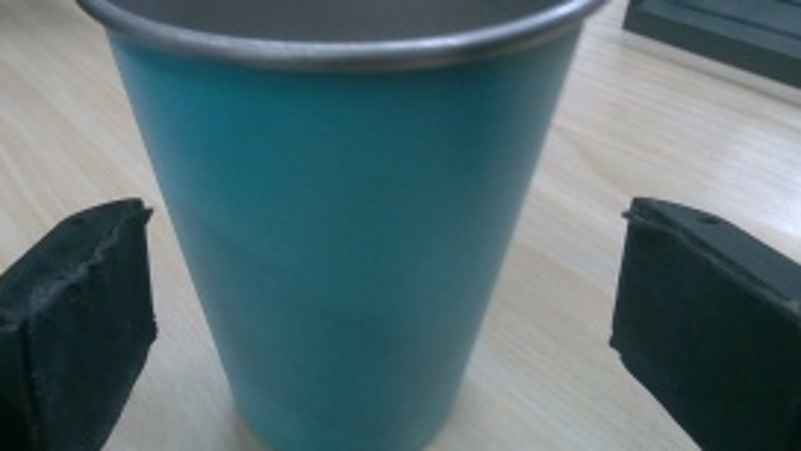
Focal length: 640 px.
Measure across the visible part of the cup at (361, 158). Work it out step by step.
Real size ≈ 7.2 cm
Endpoints: (119, 63), (516, 220)
Apparent size = √((516 - 119)² + (220 - 63)²) = 427 px
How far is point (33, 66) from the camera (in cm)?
32.3
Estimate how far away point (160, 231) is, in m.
0.223
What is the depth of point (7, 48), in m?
0.340
